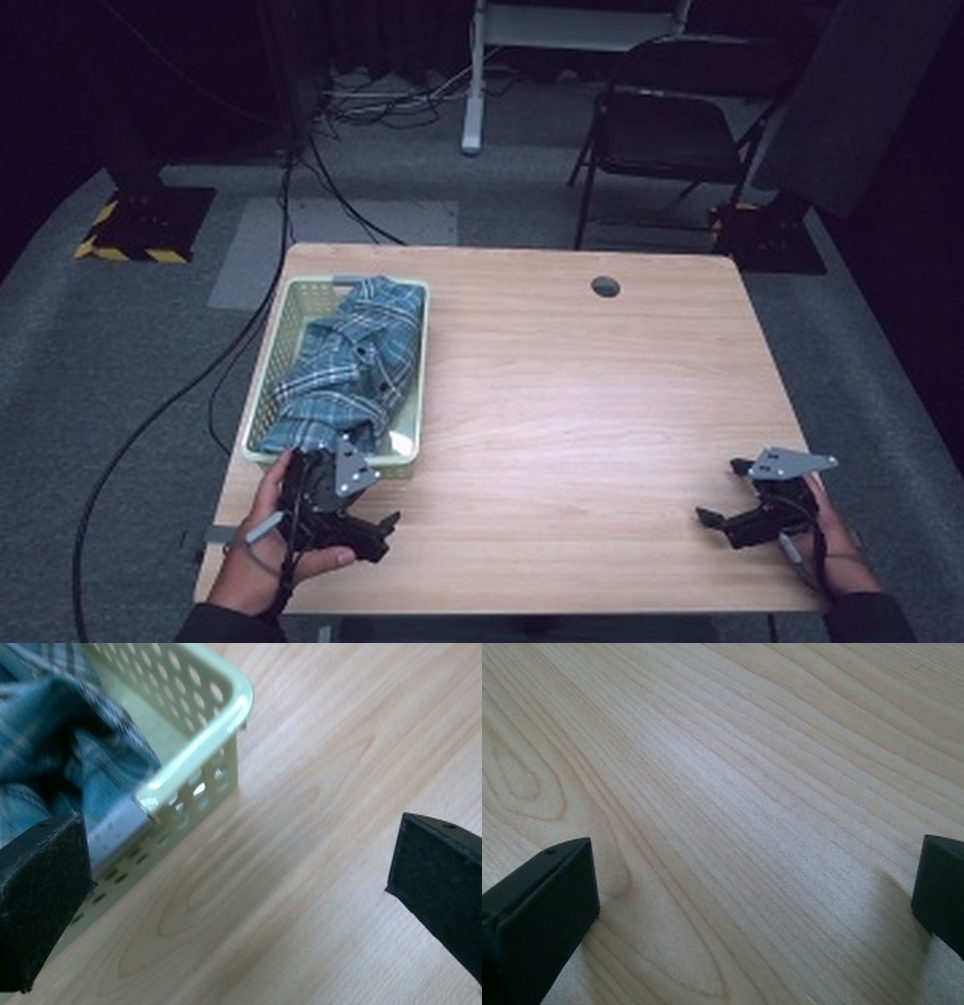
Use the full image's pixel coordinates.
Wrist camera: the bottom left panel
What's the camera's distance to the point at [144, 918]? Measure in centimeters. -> 18.3 centimeters.
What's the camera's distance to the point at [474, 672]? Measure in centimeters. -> 22.3 centimeters.
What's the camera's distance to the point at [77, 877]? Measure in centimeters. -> 8.3 centimeters.
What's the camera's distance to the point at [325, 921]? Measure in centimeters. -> 17.7 centimeters.
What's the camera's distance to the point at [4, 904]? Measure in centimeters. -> 5.6 centimeters.
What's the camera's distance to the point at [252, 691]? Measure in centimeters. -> 12.7 centimeters.
